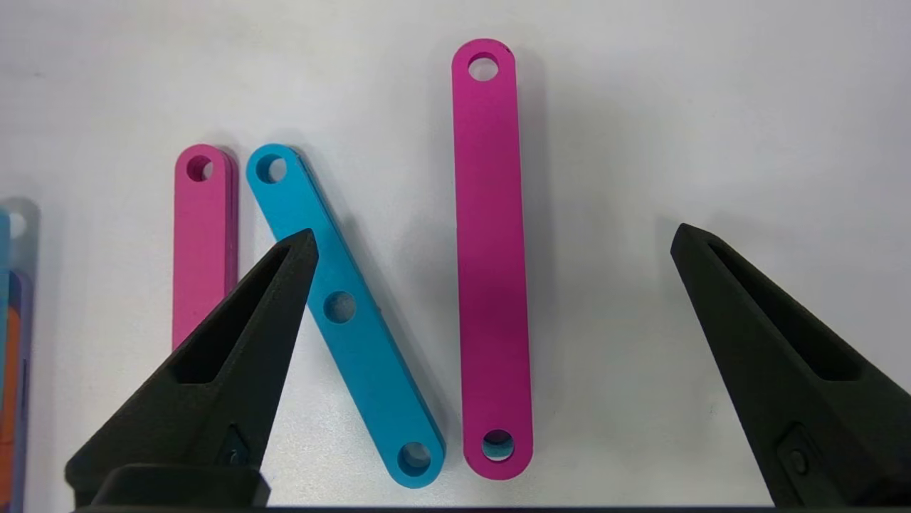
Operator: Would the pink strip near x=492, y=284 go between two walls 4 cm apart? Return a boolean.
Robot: True
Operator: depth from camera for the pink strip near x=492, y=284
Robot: 13.6 cm
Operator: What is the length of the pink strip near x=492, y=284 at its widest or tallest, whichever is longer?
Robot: 13.2 cm
